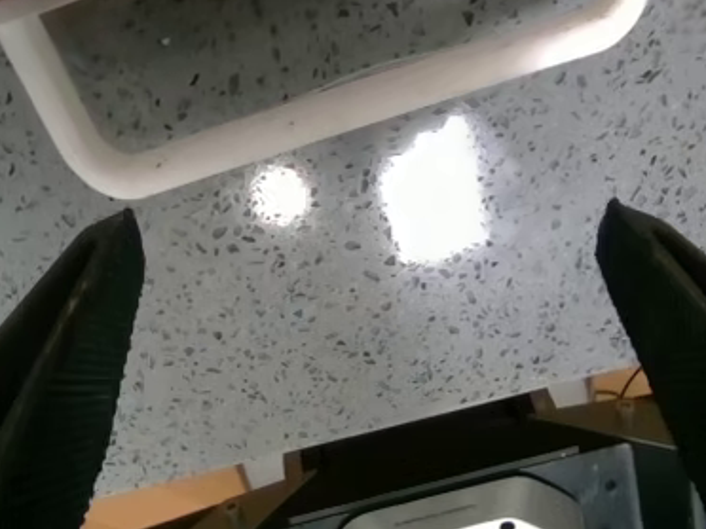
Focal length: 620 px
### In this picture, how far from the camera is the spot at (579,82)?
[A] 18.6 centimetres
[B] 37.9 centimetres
[A]

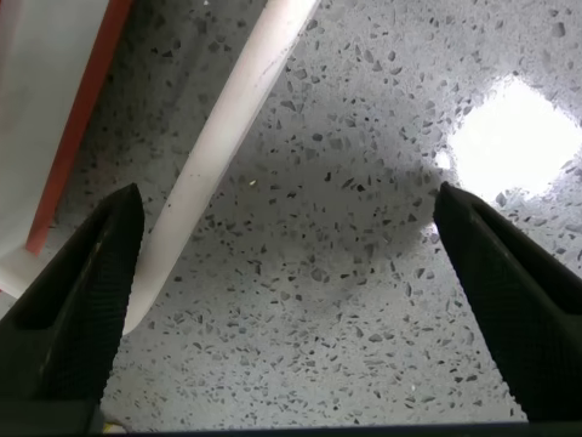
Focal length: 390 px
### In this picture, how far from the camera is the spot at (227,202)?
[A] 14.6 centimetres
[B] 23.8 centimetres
[A]

